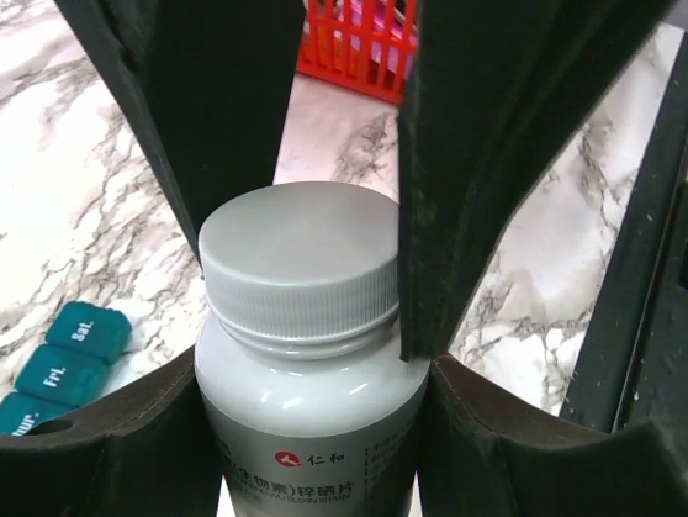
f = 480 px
Need the closer of the spot at 154,325 and the spot at 363,190 to the camera. the spot at 363,190
I'm wondering how far the spot at 154,325 is from the spot at 382,305. around 0.254m
How far does the camera sit from the spot at 382,305? around 0.081m
